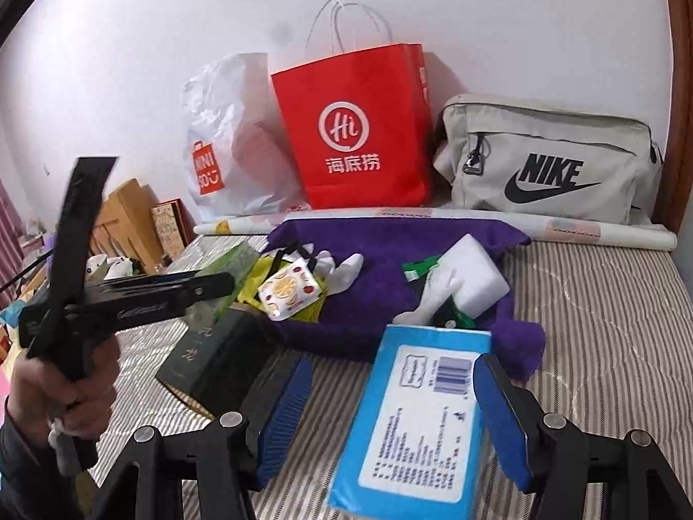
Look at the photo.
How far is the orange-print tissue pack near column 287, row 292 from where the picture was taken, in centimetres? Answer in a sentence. The orange-print tissue pack near column 287, row 292 is at a depth of 33.2 cm.
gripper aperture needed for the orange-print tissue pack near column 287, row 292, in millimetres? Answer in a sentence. From the image, the width of the orange-print tissue pack near column 287, row 292 is estimated at 68 mm.
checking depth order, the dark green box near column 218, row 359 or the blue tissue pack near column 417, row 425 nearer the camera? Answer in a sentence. In this photo, of the dark green box near column 218, row 359 and the blue tissue pack near column 417, row 425, the one closer to the camera is the blue tissue pack.
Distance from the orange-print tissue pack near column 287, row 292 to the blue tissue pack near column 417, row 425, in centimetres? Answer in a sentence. As the crow flies, the blue tissue pack near column 417, row 425 to the orange-print tissue pack near column 287, row 292 is 21.0 cm.
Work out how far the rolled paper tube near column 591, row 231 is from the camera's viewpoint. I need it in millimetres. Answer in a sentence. The estimated depth of the rolled paper tube near column 591, row 231 from the camera is 371 mm.
